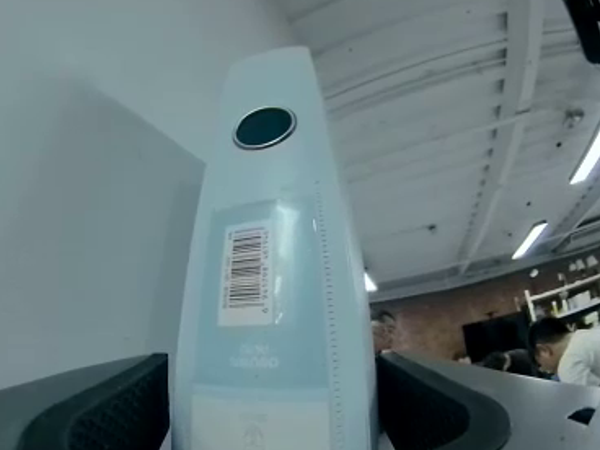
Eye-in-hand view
estimated depth of the barcode label at <247, 274> = 76 mm
true length of the barcode label at <247, 274> = 33 mm
